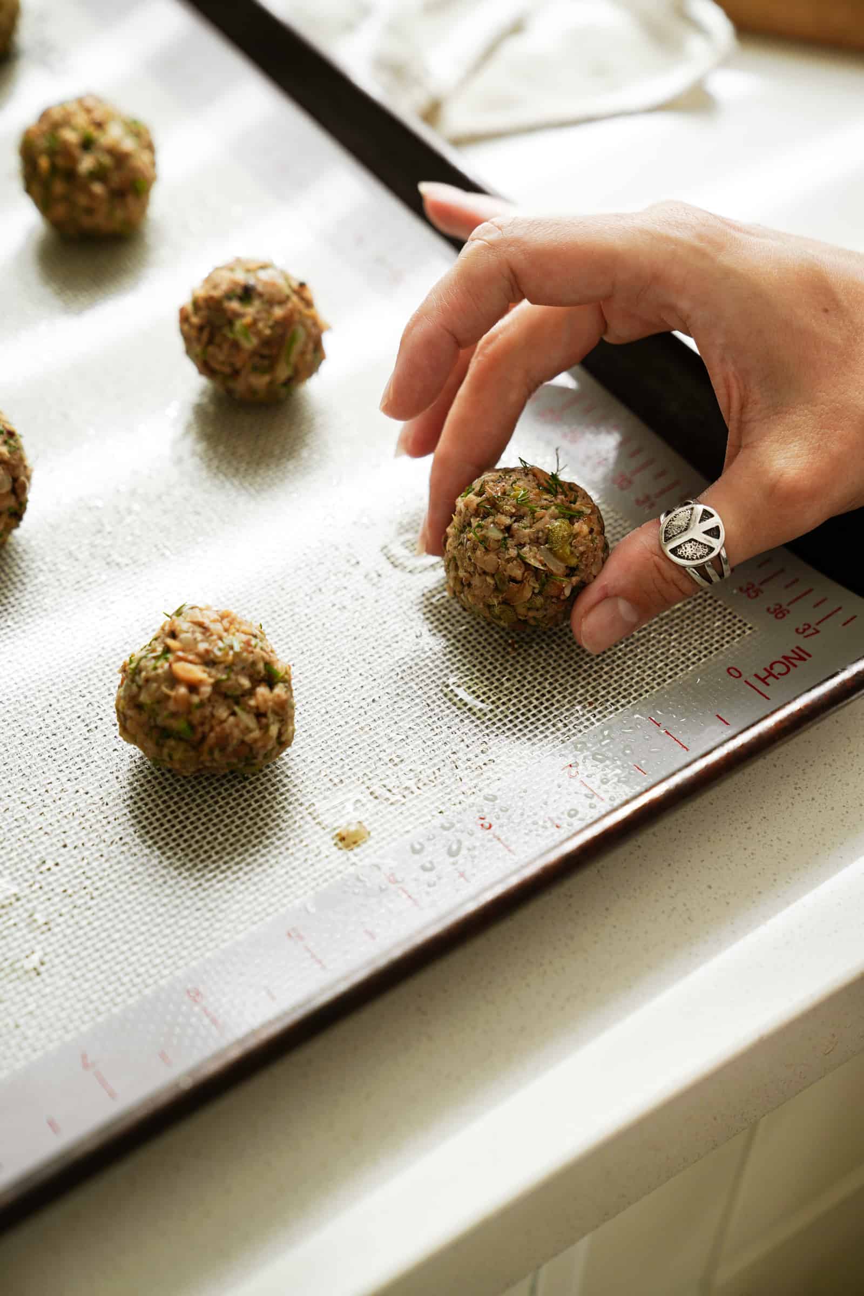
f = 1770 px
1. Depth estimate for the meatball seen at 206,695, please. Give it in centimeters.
Approximately 40.8 centimeters.
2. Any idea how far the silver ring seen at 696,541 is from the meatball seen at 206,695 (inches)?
About 4.8 inches, straight-line.
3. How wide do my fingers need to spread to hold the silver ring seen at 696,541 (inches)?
About 0.8 inches across.
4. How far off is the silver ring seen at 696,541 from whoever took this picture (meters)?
Somewhere near 0.419 meters.
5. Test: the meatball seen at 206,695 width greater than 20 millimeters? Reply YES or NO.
YES
